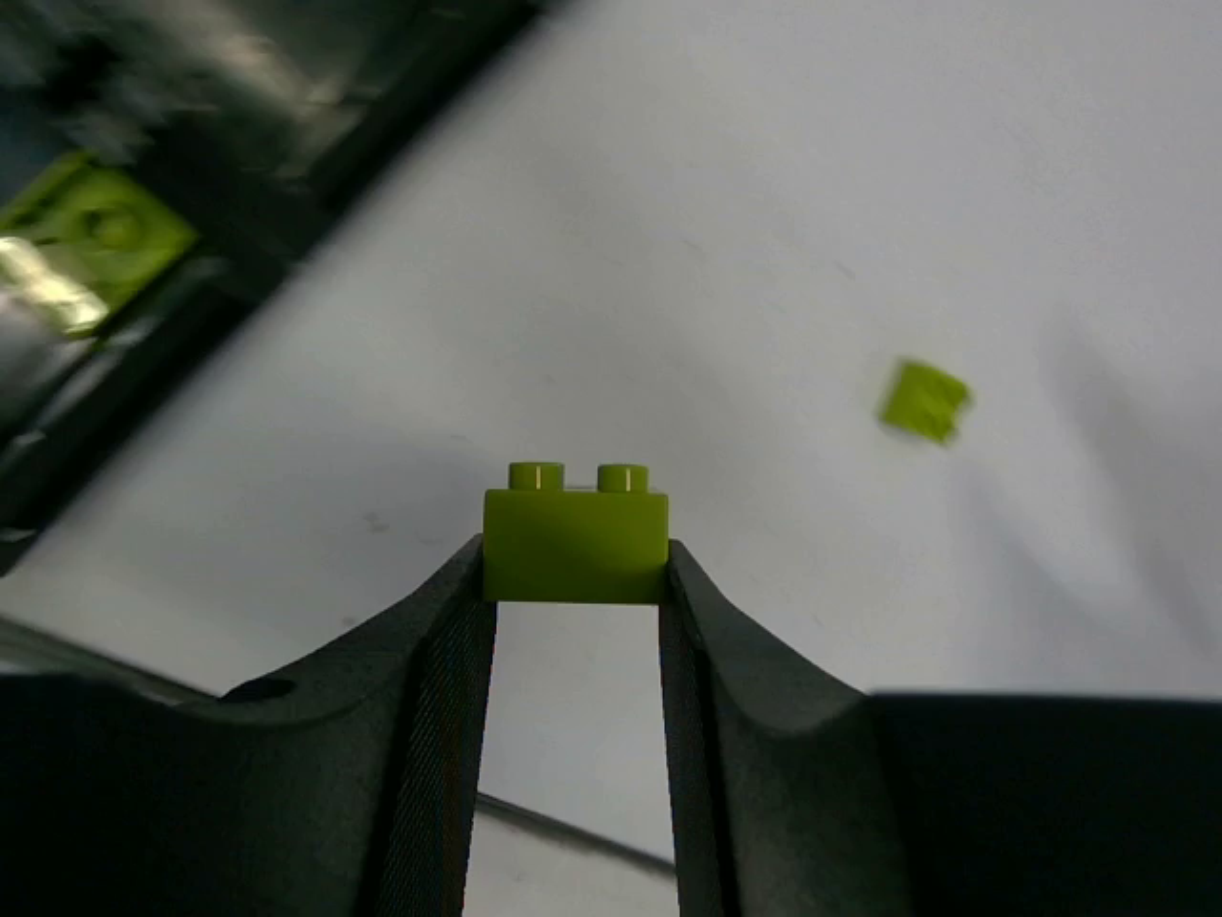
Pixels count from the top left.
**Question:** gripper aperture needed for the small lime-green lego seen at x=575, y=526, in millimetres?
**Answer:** about 20 millimetres

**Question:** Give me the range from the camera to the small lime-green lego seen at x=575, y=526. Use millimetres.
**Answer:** about 134 millimetres

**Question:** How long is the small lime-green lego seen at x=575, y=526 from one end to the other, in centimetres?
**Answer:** about 3.3 centimetres

